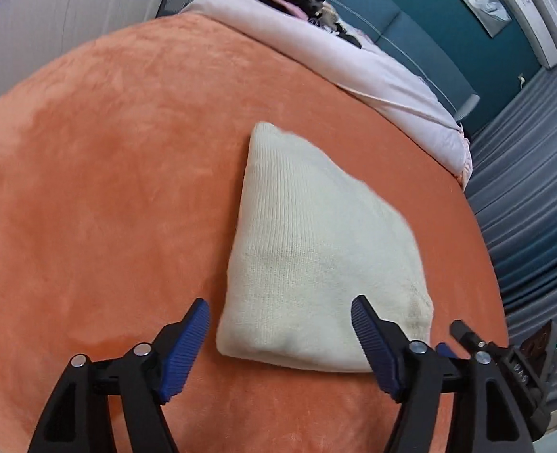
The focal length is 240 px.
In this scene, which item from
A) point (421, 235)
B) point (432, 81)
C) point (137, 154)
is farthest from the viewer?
point (432, 81)

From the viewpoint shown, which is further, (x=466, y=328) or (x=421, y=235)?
(x=421, y=235)

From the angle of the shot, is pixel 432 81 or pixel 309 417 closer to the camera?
pixel 309 417

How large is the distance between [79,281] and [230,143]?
0.243 meters

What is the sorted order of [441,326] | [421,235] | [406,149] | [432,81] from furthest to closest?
[432,81]
[406,149]
[421,235]
[441,326]

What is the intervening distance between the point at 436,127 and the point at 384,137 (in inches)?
24.47

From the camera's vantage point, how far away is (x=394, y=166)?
0.616 m

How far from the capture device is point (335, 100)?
2.180ft

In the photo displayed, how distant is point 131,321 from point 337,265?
179 millimetres

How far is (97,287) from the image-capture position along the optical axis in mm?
145

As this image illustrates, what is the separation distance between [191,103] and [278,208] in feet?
0.753

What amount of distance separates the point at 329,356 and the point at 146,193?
0.710 ft

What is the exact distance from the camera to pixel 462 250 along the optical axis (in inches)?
25.82

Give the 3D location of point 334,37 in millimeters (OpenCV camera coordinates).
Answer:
(204, -699, 687)

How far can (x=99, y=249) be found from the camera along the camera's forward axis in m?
0.159

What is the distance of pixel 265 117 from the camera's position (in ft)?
1.272

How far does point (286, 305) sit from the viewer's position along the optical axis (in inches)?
6.71

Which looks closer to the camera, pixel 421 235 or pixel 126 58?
pixel 126 58

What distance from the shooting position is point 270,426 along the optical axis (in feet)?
0.501

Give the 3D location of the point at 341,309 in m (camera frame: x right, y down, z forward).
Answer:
(0.054, 0.070, 0.195)

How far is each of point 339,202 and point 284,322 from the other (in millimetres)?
149

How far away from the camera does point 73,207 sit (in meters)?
0.159

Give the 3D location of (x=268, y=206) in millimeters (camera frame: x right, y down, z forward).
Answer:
(-9, -18, 214)
